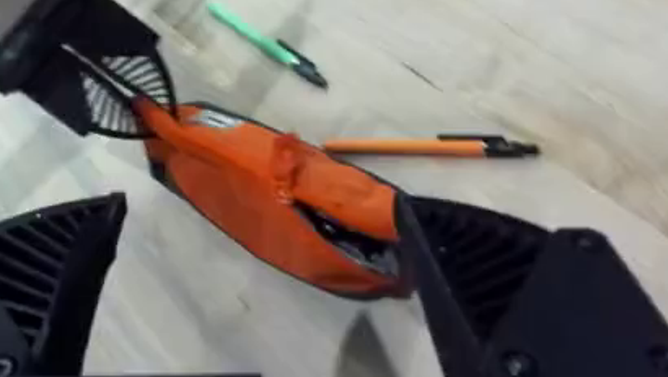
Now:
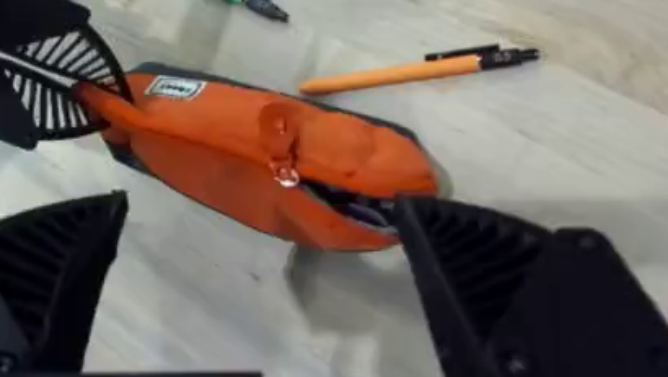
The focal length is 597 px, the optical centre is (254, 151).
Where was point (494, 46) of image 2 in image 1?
[499, 137]
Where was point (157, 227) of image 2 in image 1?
[173, 243]
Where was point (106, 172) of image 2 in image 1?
[141, 186]
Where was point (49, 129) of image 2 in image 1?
[103, 127]
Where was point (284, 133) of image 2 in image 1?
[289, 159]
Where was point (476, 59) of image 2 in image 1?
[482, 145]
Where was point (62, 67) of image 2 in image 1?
[127, 80]
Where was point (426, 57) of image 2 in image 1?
[438, 137]
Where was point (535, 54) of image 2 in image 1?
[536, 150]
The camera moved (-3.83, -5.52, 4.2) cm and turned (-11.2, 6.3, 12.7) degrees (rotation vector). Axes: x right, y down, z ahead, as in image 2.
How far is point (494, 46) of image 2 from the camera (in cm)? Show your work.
In image 1: (499, 137)
Lens distortion: small
Without the rotation = (499, 137) rotated by (11.2, -6.3, -12.7) degrees = (410, -25)
Disparity in x = 410 - 494 = -84 px
Pixels from centre = 410 - 254 = 156 px
Depth = (focal length × move right - pixels from centre × move ahead) / disparity = (597 × (-3.83) - 156 × 4.2) / (-84) = (-2286.51 - 655.2) / (-84) = -2941.71 / (-84) = 35.0 cm
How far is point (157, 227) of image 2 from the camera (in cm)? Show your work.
In image 1: (173, 243)
Lens distortion: small
Without the rotation = (173, 243) rotated by (11.2, -6.3, -12.7) degrees = (116, 150)
Disparity in y = 150 - 227 = -77 px
Pixels from centre = 150 - 151 = -1 px
Depth = (focal length × move down - pixels from centre × move ahead) / disparity = (597 × (-5.52) - (-1) × 4.2) / (-77) = (-3295.44 - (-4.2)) / (-77) = -3291.24 / (-77) = 42.7 cm
